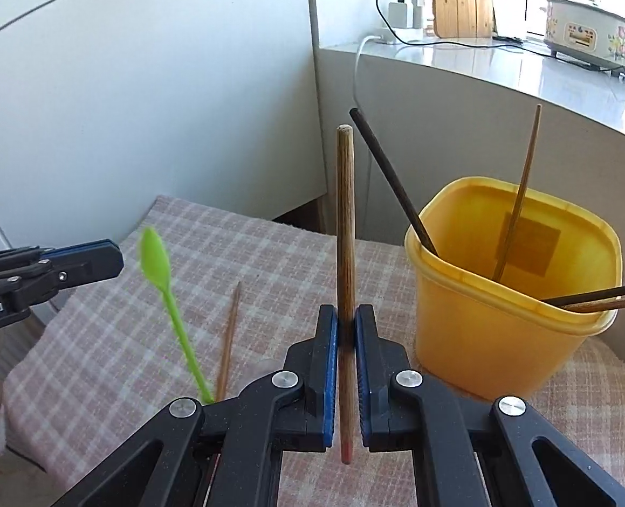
Taking depth into account, the spot at pixel (x=534, y=48) and the spot at pixel (x=361, y=492) are 94.9 centimeters apart.
Of the spot at pixel (x=453, y=176) and the spot at pixel (x=534, y=48), the one nearer the lens is the spot at pixel (x=453, y=176).
From the lens, the spot at pixel (x=406, y=478) is about 20.1 centimeters away.
The depth of the spot at pixel (x=361, y=492) is 19.9 centimeters.
